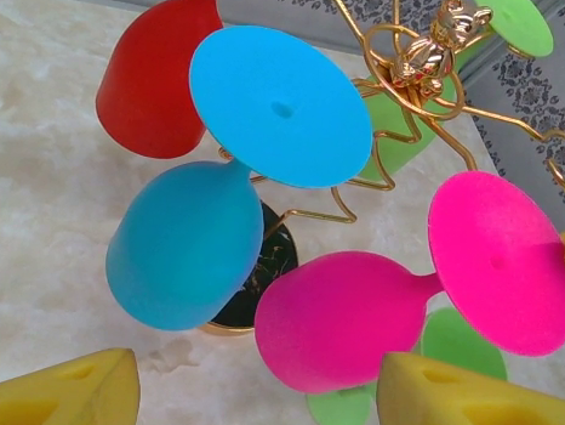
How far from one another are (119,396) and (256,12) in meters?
0.69

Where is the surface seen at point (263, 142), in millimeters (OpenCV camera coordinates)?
(-7, -24, 165)

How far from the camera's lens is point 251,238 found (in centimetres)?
24.3

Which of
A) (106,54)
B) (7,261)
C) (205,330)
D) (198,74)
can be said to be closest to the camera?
(198,74)

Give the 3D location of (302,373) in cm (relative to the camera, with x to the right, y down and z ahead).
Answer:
(1.1, 9.2, 27.8)

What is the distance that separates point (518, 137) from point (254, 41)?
788 millimetres

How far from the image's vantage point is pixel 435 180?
2.351ft

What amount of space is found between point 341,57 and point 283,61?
597mm

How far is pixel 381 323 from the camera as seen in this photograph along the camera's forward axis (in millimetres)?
243

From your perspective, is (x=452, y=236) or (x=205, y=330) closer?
(x=452, y=236)

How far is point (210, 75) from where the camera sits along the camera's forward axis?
0.552 ft

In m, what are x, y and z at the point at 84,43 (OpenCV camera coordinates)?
(-0.227, -0.193, 0.526)

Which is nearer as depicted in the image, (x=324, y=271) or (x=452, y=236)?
(x=452, y=236)

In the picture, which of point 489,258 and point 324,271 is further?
point 324,271

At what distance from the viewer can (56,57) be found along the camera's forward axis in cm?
50.1

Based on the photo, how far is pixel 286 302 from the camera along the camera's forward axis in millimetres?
278

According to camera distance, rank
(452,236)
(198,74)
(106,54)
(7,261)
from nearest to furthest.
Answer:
(198,74), (452,236), (7,261), (106,54)

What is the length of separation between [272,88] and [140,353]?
30.8 centimetres

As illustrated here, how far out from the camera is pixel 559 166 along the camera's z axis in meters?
0.79

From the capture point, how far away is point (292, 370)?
0.28 m

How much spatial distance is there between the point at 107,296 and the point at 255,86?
305mm

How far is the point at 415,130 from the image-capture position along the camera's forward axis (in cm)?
30.5
